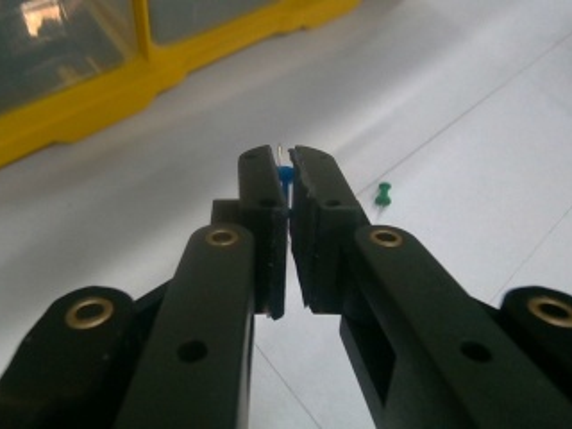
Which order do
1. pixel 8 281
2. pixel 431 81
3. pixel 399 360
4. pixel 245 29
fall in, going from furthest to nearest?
pixel 431 81
pixel 245 29
pixel 8 281
pixel 399 360

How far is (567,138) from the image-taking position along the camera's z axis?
305 millimetres

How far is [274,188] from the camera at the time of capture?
96 mm

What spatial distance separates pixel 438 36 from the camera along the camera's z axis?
32.9 centimetres

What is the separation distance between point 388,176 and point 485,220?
0.214 feet

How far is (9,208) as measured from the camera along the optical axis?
185 mm

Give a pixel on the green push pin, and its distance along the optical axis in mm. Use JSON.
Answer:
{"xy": [385, 193], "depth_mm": 236}

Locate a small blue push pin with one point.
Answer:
(286, 176)

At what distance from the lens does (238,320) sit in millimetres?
59

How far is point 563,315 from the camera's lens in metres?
0.066

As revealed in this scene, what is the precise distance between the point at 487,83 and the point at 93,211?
0.301 m

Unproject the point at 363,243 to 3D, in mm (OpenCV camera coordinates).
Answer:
(15, 6, 79)

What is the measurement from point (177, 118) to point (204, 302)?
19.3cm

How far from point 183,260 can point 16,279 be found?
0.482 feet

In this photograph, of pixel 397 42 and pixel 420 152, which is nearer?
pixel 420 152

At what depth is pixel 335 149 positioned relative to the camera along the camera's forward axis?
248mm

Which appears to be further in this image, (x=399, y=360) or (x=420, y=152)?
(x=420, y=152)

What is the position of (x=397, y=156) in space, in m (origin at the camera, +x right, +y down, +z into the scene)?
(0.072, -0.038, 0.257)

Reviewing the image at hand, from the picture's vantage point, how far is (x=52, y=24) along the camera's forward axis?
0.543 feet
